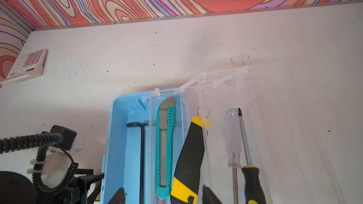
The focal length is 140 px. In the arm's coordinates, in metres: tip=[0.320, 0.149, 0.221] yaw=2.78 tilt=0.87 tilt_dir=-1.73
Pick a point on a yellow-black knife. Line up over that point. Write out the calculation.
Yellow-black knife: pixel (189, 165)
Spot straight below the gripper: (177, 184)
Offset right in the image ≈ 0.020 m
Offset up in the image ≈ 0.025 m
Image right, in the arm's axes = (cos(yaw), sin(yaw)) = (cos(2.78), sin(2.78)) = (-0.935, 0.354)
Image up, in the arm's axes = (-sin(yaw), cos(yaw)) = (-0.354, -0.935)
Move = offset right * image right + offset up * image up = 0.020 * (-0.935, 0.354) + 0.025 * (-0.354, -0.935) = (-0.028, -0.016) m
Goal = tip + move = (0.320, 0.149) + (-0.028, -0.016) = (0.292, 0.133) m
Length of the move = sqrt((-0.028)^2 + (-0.016)^2) = 0.032 m
Lined up to begin with (within 0.02 m)? 0.032 >= 0.02, so no
